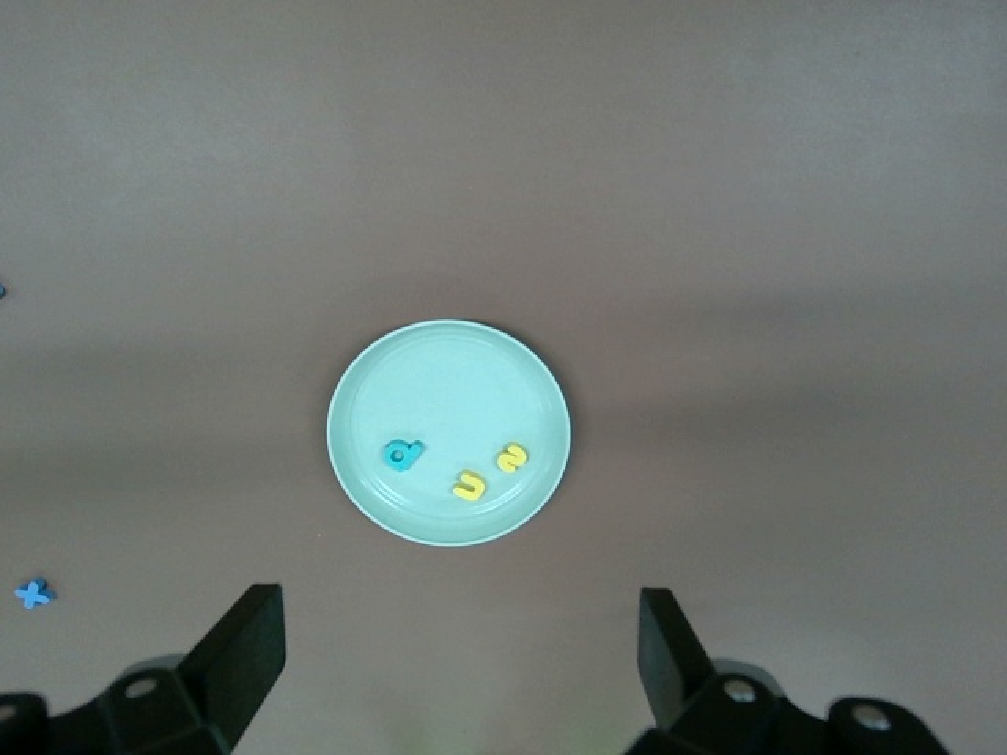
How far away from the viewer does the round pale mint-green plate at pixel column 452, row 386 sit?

506 millimetres

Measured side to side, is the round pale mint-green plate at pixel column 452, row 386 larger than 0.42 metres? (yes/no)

no

